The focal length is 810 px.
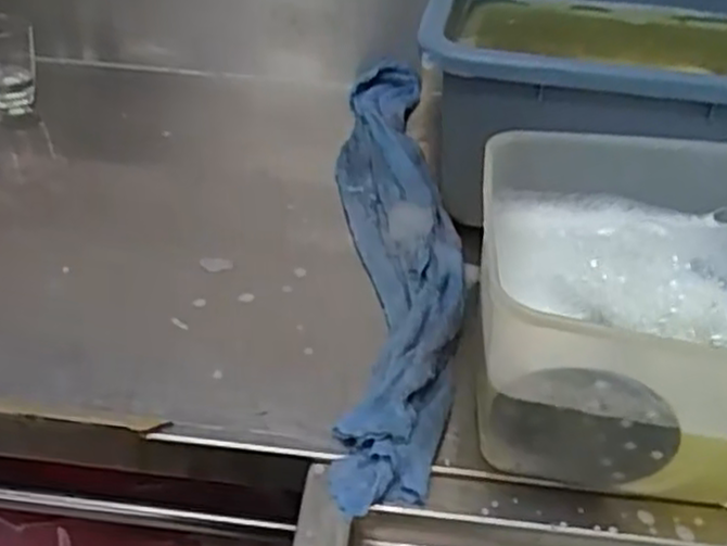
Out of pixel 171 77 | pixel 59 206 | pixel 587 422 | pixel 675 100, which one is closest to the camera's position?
pixel 587 422

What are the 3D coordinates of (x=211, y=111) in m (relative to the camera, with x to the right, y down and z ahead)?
(-0.213, -0.225, 1.128)

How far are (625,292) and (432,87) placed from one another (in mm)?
589

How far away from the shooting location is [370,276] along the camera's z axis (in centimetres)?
75.2

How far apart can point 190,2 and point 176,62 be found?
9.0cm

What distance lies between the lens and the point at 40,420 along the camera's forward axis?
57.6 cm

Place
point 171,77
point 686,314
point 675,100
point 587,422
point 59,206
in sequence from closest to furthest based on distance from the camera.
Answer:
point 587,422 → point 686,314 → point 675,100 → point 59,206 → point 171,77

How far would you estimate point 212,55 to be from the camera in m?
1.125

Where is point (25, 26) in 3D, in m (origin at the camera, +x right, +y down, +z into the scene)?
(-0.420, -0.306, 1.007)

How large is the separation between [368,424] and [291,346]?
12.6 centimetres

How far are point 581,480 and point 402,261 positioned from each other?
0.942 feet

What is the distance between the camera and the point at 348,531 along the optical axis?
52.2 centimetres

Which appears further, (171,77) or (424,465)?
(171,77)

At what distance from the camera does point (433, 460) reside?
0.561m

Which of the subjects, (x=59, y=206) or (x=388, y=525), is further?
(x=59, y=206)

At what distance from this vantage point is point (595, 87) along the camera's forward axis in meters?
0.669

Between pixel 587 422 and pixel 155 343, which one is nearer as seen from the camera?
pixel 587 422

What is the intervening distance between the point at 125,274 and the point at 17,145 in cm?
39.8

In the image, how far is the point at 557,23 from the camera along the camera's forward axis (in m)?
0.970

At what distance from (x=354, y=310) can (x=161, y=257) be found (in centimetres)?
21.2

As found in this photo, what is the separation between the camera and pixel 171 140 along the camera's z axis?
1162 millimetres

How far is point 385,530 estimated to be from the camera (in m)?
0.548

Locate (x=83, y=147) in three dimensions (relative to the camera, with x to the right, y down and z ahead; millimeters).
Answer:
(-422, -189, 1218)
